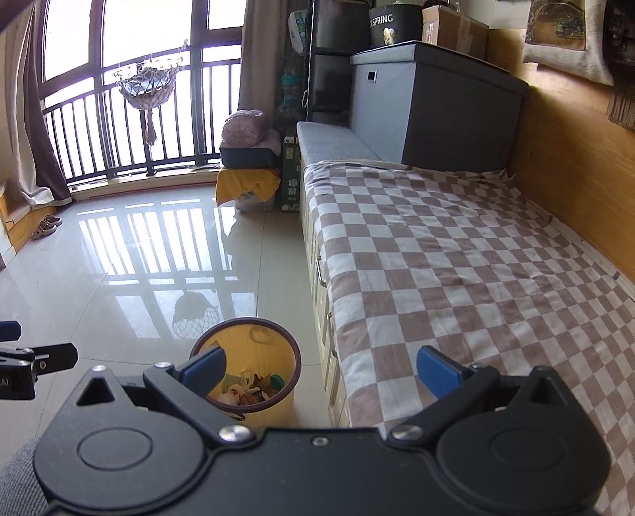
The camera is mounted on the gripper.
Is the camera closer to the spot at [303, 249] than to the bin @ [286, 401]? (yes/no)
no
For this image, determine the depth of the brown-and-white checked cloth @ [457, 258]. Report lengths in millimetres.
430 millimetres
depth from camera for the spot at [508, 248]
Report lengths in millimetres.
474 millimetres
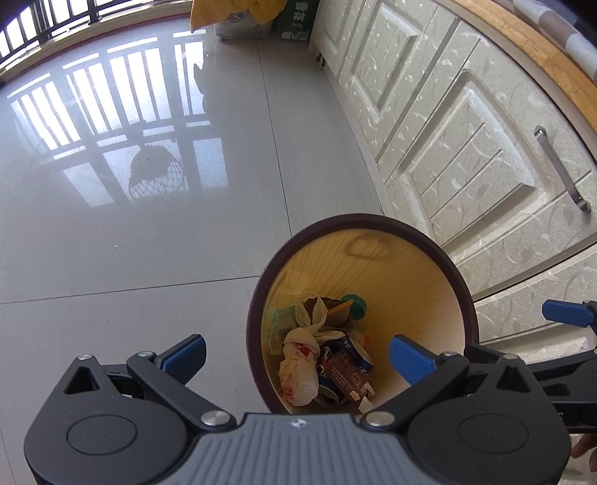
Is the camera closer to the knotted plastic bag @ [298, 366] than to the floor @ [112, 261]? (yes/no)
yes
For this image, determine the depth of the spot at [239, 208]. Report lengths in millimetres.
560 millimetres
depth from camera for the spot at [281, 46]
Report lengths in millimetres.
846 millimetres
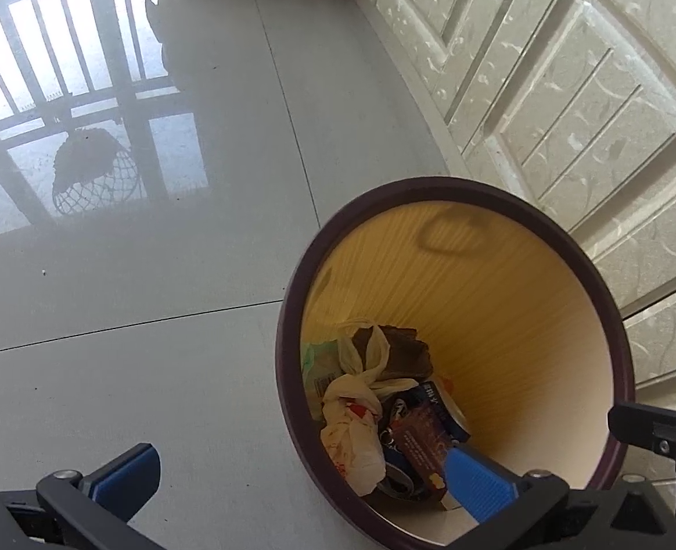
Is the camera closer to the spot at [122, 482] than to the bin @ [611, 323]? (yes/no)
yes
For this image, determine the depth of the spot at [518, 357]. Report lengths in millimetres.
363 millimetres
depth from camera for the spot at [240, 490]
Report lengths in millimetres.
401 millimetres
